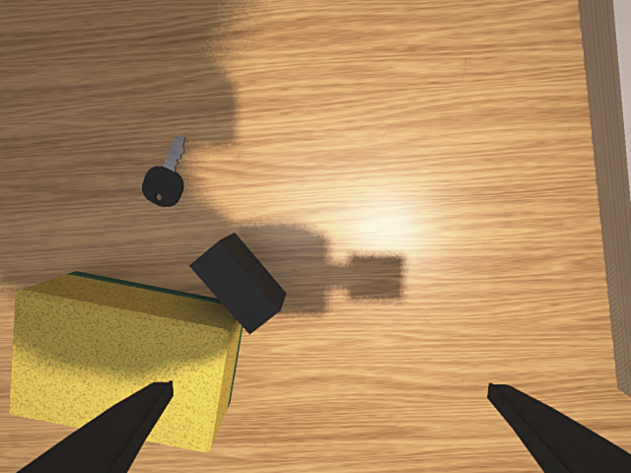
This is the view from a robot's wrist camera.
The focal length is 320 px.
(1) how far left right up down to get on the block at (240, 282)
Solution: left 4.1 cm and up 1.5 cm
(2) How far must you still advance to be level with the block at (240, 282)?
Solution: approx. 6.2 cm
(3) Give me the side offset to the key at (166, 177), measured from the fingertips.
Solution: left 8.6 cm
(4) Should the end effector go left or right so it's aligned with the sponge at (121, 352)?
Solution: left
